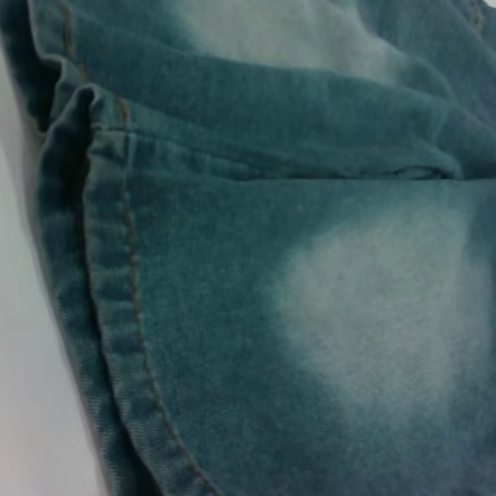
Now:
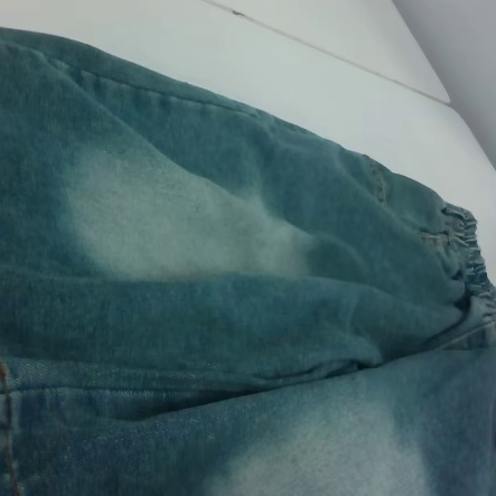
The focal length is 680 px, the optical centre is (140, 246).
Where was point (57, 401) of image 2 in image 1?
[165, 153]
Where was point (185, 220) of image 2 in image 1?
[281, 20]
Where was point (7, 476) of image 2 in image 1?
[120, 203]
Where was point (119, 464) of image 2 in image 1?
[218, 215]
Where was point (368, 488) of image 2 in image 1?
[440, 287]
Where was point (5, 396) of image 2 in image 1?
[124, 135]
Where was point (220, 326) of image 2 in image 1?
[312, 119]
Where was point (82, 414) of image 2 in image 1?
[185, 169]
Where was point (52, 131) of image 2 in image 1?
out of view
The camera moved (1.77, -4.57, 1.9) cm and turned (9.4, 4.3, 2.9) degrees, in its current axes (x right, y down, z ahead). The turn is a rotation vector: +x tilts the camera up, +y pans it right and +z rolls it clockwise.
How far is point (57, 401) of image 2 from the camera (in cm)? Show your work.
Match in image 1: (165, 153)
Lens distortion: small
Without the rotation = (165, 153) rotated by (-9.4, -4.3, -2.9) degrees = (112, 265)
Parallax in y = 265 - 401 = -136 px
Pixels from centre = 265 - 246 = 19 px
Depth = (focal length * move down - pixels from centre * move ahead) / parallax = (680 * (-4.57) - 19 * 1.9) / (-136) = (-3107.6 - 36.1) / (-136) = -3143.7 / (-136) = 23.1 cm
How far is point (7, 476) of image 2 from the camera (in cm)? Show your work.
Match in image 1: (120, 203)
Lens distortion: small
Without the rotation = (120, 203) rotated by (-9.4, -4.3, -2.9) degrees = (69, 317)
Parallax in y = 317 - 476 = -159 px
Pixels from centre = 317 - 246 = 71 px
Depth = (focal length * move down - pixels from centre * move ahead) / parallax = (680 * (-4.57) - 71 * 1.9) / (-159) = (-3107.6 - 134.9) / (-159) = -3242.5 / (-159) = 20.4 cm
